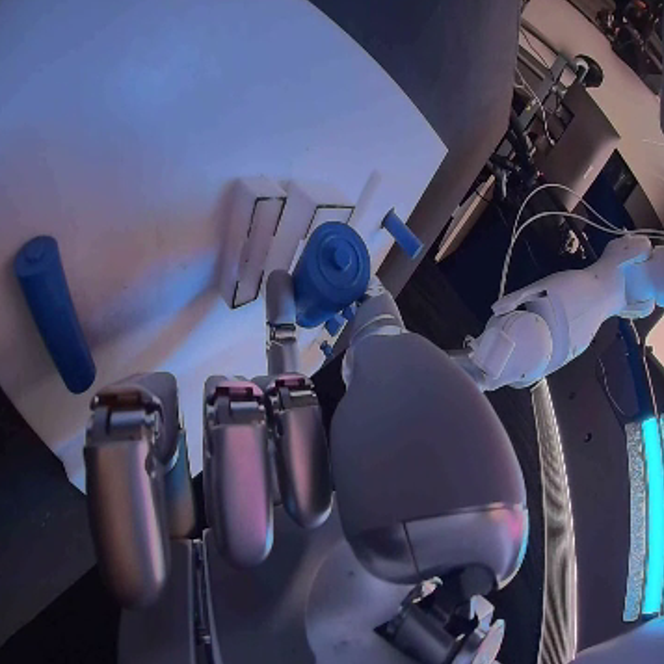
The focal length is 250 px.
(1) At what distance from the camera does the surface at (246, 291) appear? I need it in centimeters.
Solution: ~12.7cm
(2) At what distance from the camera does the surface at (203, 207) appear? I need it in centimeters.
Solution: ~8.9cm
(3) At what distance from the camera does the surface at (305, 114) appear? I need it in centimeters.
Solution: ~9.7cm
